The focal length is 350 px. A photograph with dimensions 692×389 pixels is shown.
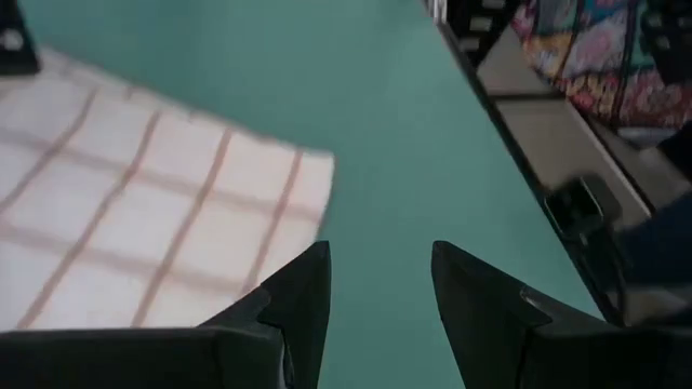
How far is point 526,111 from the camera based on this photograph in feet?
6.175

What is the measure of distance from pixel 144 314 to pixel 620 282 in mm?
361

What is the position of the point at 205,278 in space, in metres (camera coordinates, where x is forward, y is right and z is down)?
(0.224, -0.092, 0.051)

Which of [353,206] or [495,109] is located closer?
[353,206]

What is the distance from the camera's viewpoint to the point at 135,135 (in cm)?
26.3

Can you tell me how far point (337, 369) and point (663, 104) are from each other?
7.780ft

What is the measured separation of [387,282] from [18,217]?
0.241 metres

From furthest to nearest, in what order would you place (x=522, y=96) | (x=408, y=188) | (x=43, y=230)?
(x=522, y=96) > (x=408, y=188) > (x=43, y=230)

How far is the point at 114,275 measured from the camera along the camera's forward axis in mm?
211

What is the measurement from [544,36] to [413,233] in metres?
2.577

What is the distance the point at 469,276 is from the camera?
8.0cm

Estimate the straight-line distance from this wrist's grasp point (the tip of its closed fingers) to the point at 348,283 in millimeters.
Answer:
147

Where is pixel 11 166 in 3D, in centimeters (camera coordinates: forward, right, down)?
(22.7, -22.2, -2.1)

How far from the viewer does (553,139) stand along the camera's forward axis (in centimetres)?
180.6

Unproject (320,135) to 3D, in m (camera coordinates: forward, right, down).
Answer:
(0.314, -0.026, -0.056)

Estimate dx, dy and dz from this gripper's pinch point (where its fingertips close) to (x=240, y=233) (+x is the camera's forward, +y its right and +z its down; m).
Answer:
(0.136, -0.086, 0.006)

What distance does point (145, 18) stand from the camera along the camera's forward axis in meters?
0.331

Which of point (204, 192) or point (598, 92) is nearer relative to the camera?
point (204, 192)

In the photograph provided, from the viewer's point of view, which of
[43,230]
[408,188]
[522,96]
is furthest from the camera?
[522,96]

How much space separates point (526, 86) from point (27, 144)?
2289 millimetres

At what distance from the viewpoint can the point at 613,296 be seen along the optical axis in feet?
0.979

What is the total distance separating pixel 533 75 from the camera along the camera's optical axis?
7.056ft

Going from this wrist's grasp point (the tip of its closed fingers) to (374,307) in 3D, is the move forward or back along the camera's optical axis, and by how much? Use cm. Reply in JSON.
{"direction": "forward", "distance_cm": 13.7}

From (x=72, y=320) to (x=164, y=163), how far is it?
0.115 meters

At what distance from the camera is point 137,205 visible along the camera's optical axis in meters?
0.236

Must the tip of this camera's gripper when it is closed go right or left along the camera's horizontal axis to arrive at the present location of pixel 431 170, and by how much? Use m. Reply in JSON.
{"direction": "right", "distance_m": 0.068}

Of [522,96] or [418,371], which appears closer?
[418,371]
